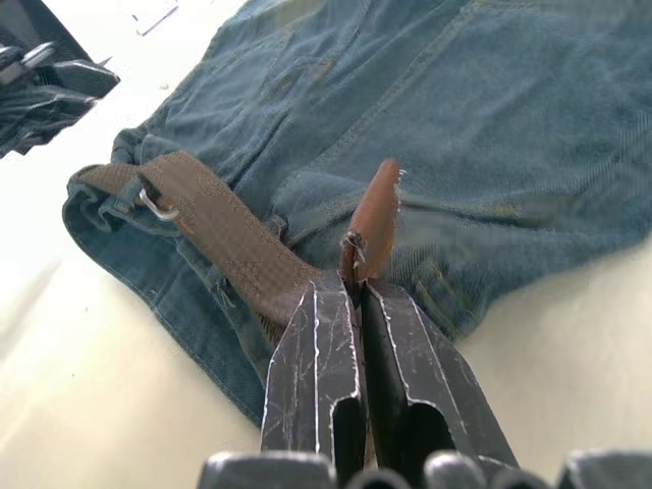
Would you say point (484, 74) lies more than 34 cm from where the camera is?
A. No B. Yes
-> A
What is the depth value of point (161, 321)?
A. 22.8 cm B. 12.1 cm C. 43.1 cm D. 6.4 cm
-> A
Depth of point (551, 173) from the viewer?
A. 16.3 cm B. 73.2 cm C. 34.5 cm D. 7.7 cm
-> A
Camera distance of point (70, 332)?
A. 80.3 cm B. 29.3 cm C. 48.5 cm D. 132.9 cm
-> B
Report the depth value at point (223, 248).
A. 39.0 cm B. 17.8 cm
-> B
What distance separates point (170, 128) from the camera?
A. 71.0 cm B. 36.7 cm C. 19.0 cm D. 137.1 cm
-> B
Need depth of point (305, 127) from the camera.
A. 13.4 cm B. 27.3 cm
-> B
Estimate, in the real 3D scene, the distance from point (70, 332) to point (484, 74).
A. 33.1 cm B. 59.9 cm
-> A
